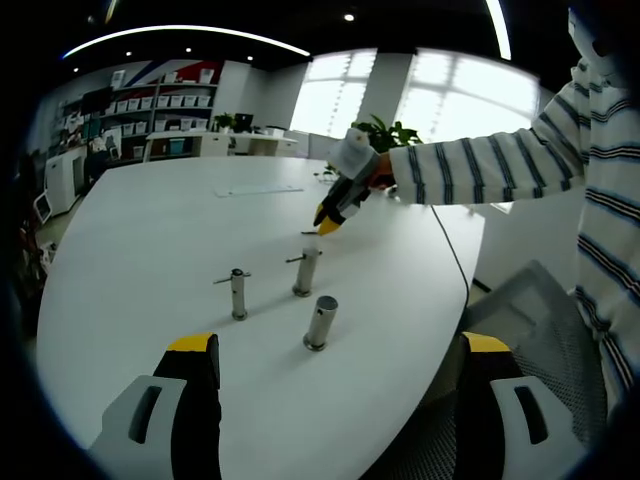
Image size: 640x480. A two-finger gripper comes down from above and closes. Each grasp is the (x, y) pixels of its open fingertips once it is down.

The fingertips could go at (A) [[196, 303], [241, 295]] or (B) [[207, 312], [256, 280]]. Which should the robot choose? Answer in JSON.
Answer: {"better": "B", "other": "finger_hits_object"}

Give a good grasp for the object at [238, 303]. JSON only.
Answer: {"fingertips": [[205, 309], [262, 285]]}

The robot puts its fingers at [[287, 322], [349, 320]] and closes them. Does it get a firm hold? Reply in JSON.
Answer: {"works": true}

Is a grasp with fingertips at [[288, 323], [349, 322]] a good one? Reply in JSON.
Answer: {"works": true}

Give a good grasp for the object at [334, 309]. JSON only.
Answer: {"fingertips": [[300, 316], [341, 329]]}

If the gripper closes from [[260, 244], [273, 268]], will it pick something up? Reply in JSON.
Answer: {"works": false, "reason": "misses"}

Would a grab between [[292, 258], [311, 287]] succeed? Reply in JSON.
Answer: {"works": true}

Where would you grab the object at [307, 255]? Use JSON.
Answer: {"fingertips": [[278, 268], [327, 266]]}

